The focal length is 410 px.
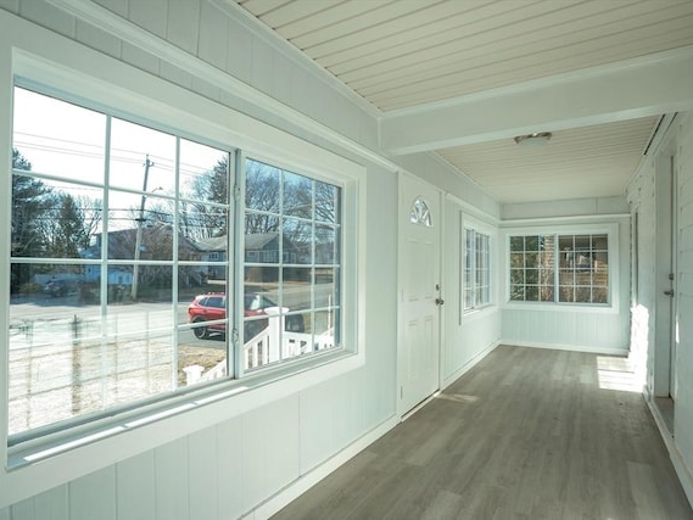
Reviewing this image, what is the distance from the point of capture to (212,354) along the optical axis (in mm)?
2059

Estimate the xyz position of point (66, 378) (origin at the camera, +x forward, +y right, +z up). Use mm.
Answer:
(1503, -997, -421)

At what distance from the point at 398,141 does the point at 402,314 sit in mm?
1481

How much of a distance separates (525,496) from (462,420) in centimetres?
124

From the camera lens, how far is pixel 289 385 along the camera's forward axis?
2.35m

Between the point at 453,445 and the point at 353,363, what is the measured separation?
1.05m

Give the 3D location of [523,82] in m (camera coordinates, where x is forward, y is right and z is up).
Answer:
(2.66, 1.15, 1.15)

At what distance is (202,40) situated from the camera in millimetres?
1869

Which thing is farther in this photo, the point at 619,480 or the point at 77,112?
the point at 619,480

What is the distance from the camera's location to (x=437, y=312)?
4495mm

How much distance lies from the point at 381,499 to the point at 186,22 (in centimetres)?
265

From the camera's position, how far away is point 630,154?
4.23 meters

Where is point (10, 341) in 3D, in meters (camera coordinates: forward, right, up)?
(1.37, -1.09, -0.26)

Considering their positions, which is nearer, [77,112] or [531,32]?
[77,112]

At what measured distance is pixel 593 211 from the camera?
6641mm

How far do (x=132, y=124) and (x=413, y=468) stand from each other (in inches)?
103

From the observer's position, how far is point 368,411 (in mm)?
3194

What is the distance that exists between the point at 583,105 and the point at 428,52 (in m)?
1.05

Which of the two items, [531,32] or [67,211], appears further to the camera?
[531,32]

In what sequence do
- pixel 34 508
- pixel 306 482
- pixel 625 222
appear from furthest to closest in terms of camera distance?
pixel 625 222
pixel 306 482
pixel 34 508

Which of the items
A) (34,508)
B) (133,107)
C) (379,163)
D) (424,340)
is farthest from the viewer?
(424,340)

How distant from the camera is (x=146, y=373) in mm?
1757

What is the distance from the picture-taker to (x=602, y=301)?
21.9 ft
